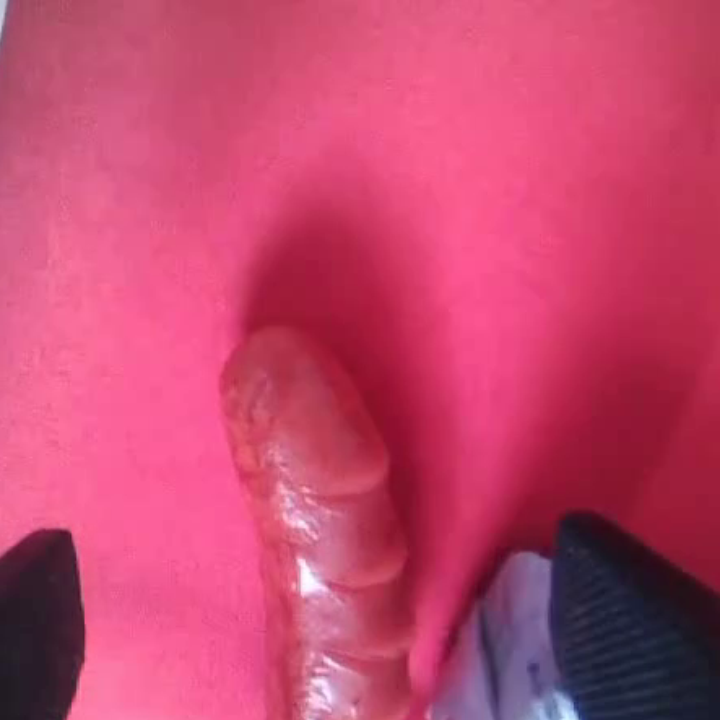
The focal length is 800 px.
- Looking down the gripper's axis, how far ahead of the tips is the sausage at (314, 553)? No need to be exact. Use a full sentence.
- The gripper's remaining advance to be level with the sausage at (314, 553) is 17 mm.
